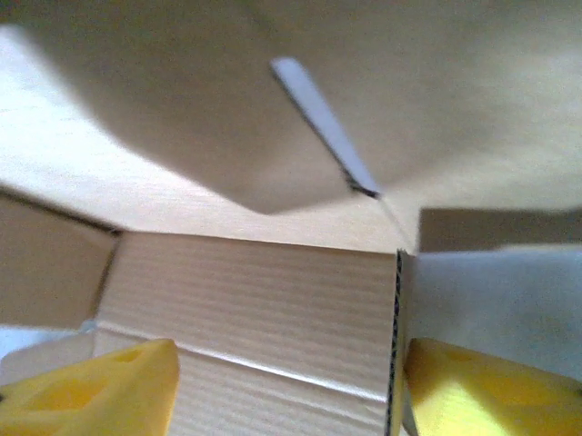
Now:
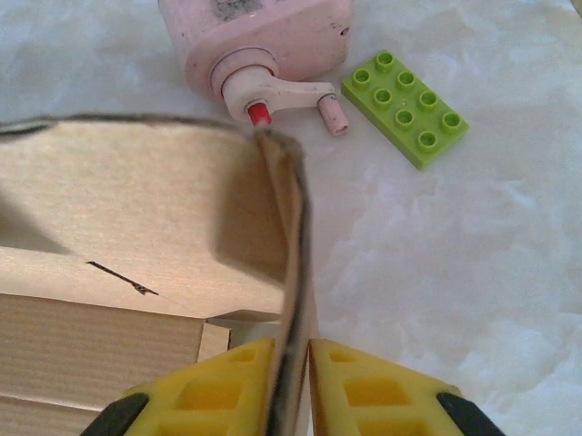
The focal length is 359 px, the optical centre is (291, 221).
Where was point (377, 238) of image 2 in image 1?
out of view
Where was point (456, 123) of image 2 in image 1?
out of view
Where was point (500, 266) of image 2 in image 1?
out of view
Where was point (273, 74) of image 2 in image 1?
out of view
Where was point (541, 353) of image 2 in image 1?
out of view
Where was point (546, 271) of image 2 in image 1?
out of view
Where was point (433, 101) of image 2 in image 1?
out of view
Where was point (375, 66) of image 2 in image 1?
out of view
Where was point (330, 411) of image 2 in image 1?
on the gripper
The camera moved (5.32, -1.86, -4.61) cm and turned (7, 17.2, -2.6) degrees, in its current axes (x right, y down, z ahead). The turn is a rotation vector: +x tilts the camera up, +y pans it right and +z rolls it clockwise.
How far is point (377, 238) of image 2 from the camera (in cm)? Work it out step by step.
Match in image 1: out of view, so can't triangulate
Estimated depth ≈ 17.7 cm
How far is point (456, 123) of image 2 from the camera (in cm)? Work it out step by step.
Match in image 1: out of view, so can't triangulate
Estimated depth ≈ 17.7 cm
